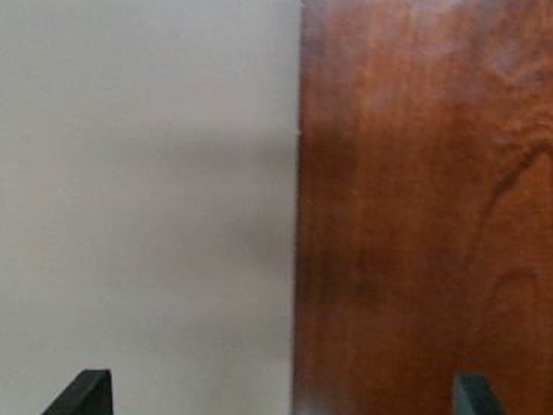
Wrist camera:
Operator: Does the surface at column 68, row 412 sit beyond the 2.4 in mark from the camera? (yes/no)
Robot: Yes.
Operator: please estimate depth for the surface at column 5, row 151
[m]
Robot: 0.608 m.
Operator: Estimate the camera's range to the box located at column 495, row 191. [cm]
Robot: 36.6 cm.
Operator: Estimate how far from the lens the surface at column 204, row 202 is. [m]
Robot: 0.608 m.
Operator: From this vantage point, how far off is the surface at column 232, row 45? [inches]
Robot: 21.8 in.
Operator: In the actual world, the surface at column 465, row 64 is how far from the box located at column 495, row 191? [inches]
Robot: 3.4 in.
